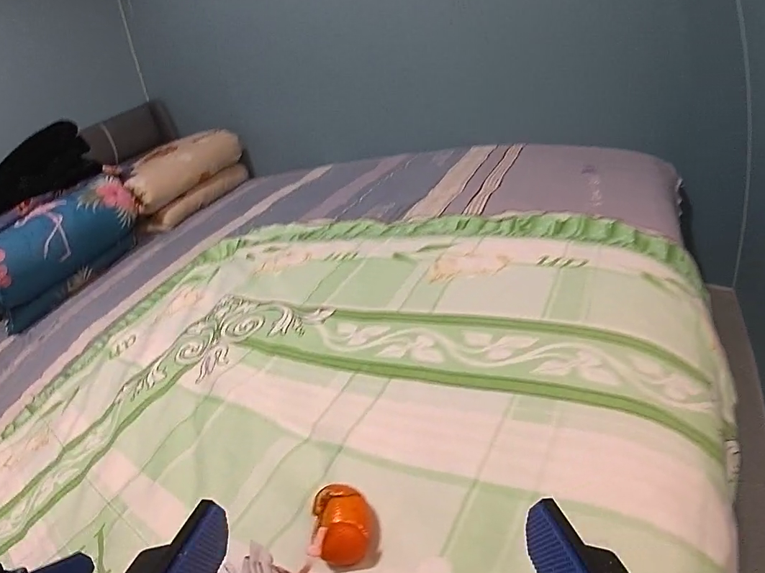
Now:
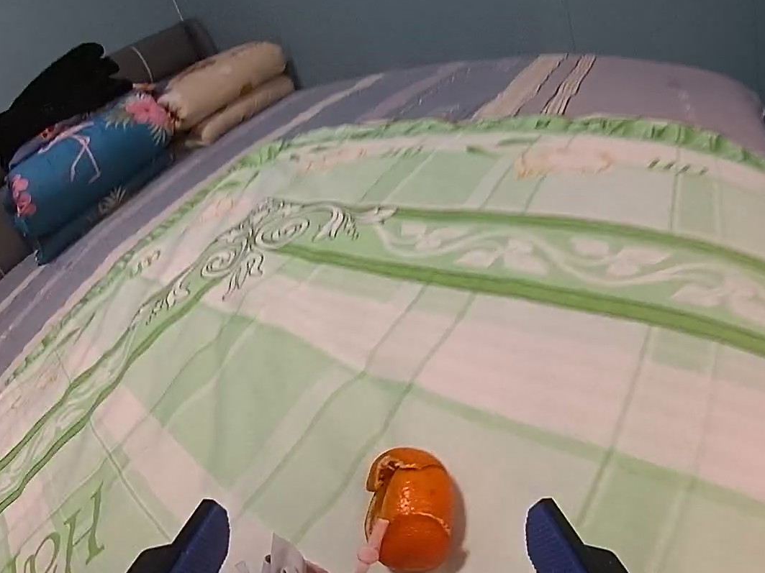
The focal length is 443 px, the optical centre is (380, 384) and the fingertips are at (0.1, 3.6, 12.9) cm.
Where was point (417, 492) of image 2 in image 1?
[344, 510]
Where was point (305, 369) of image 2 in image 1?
[265, 438]
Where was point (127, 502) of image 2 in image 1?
[129, 536]
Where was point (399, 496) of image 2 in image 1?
[333, 513]
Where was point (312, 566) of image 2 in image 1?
[276, 566]
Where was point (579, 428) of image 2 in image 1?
[455, 467]
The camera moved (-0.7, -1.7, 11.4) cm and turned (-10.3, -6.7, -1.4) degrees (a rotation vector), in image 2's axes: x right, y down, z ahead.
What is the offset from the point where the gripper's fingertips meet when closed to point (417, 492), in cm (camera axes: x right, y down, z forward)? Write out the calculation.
Match in image 1: (344, 510)
Lens distortion: small
Corrected for the turn = (344, 510) rotated by (10.3, 6.7, 1.4) degrees = (394, 427)
Parallax in y = 427 - 492 = -65 px
Pixels from centre = 427 - 384 = 43 px
Depth = (focal length * move down - pixels from centre * move ahead) / parallax = (443 * (-1.7) - 43 * 11.4) / (-65) = (-753.1 - 490.2) / (-65) = -1243.3 / (-65) = 19.1 cm
Right of the camera = (x - centre x) * depth / focal length = (417 - 380) * 19.1 / 443 = 1.6 cm
Down from the camera = (y - centre y) * depth / focal length = (492 - 384) * 19.1 / 443 = 4.7 cm
Offset = (right, down, depth) - fingertips = (1.6, 4.7, 19.1) - (0.1, 3.6, 12.9) = (1.5, 1.1, 6.2) cm
If I closed now, would that point be between the fingertips? no
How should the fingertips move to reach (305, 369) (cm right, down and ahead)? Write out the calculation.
Match in image 1: (265, 438)
Lens distortion: too large to triangulate
Depth by eye: about 32.0 cm
Right of the camera = (x - centre x) * depth / focal length = (305 - 380) * 32.0 / 443 = -5.4 cm
Down from the camera = (y - centre y) * depth / focal length = (369 - 384) * 32.0 / 443 = -1.1 cm
Offset = (right, down, depth) - fingertips = (-5.4, -1.1, 32.0) - (0.1, 3.6, 12.9) = (-5.5, -4.7, 19.1) cm
If I closed now, would that point be between the fingertips? no
